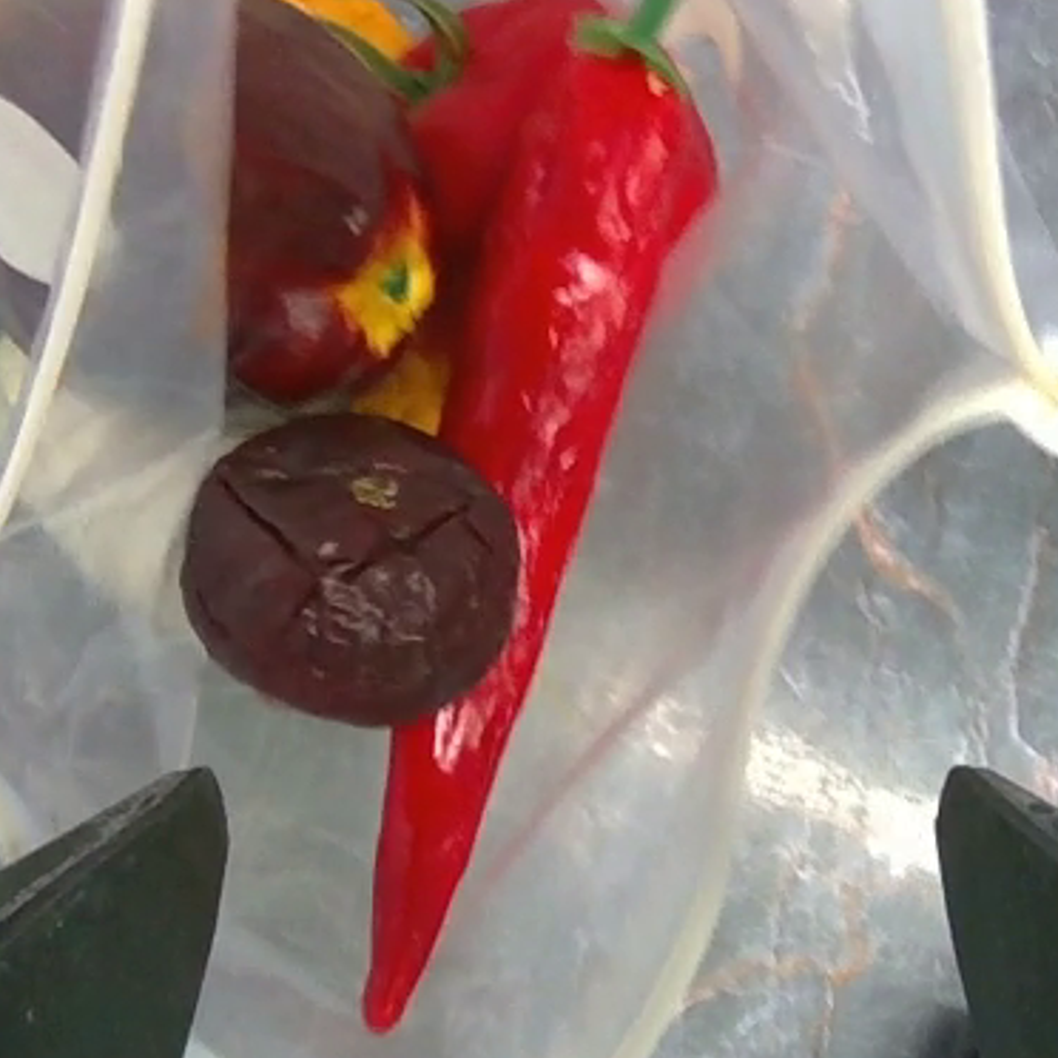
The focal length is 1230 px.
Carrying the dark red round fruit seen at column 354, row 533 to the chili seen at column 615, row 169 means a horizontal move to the right in the frame.
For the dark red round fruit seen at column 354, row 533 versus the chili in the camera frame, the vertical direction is down.
